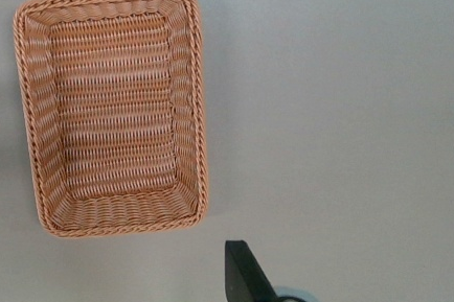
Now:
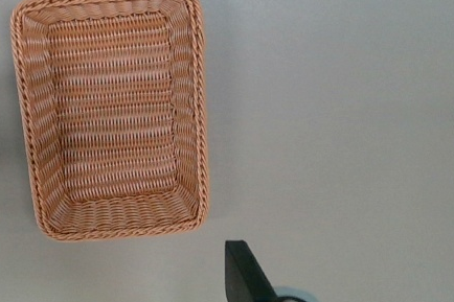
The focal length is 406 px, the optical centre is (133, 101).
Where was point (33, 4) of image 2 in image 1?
[36, 5]
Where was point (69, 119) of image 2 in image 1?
[71, 118]
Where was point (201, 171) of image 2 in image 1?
[200, 168]
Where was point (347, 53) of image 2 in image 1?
[343, 52]
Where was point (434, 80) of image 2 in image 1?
[428, 78]
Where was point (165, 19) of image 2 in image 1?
[164, 19]
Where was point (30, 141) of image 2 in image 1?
[33, 139]
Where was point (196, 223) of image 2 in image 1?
[195, 219]
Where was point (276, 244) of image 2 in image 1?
[276, 240]
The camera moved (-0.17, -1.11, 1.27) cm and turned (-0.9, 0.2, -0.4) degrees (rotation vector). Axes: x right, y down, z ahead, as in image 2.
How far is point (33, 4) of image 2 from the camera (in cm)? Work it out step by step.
Same point in image 1: (36, 5)
Lens distortion: small
Corrected for the turn = (36, 5) rotated by (0.9, -0.2, 0.4) degrees = (35, -3)
Parallax in y = -3 - 4 = -7 px, too small to triangulate
Depth by eye: about 51.2 cm
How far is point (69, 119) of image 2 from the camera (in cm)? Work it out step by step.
Same point in image 1: (71, 118)
Lens distortion: small
Corrected for the turn = (71, 118) rotated by (0.9, -0.2, 0.4) degrees = (69, 111)
Parallax in y = 111 - 119 = -8 px, too small to triangulate
Depth by eye: about 59.3 cm
